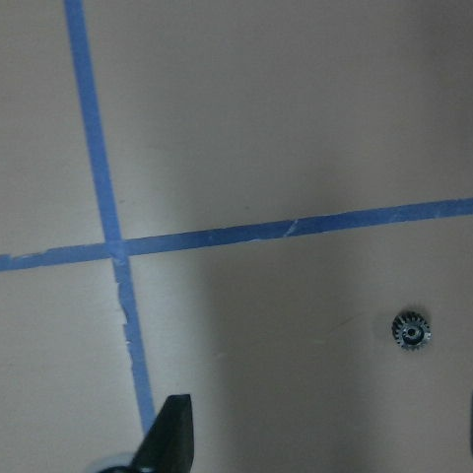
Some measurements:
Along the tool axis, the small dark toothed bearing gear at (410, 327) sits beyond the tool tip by 11.9 cm.
